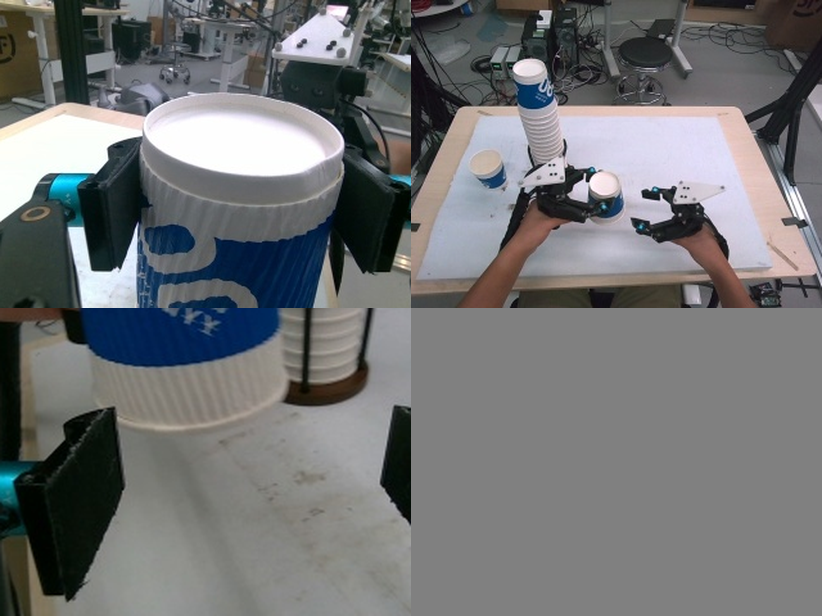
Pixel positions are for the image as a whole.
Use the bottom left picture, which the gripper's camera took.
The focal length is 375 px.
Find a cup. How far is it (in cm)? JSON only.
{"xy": [176, 322], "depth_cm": 10.7}
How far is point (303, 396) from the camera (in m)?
0.324
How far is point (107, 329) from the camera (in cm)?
11.3
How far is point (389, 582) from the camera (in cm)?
19.7
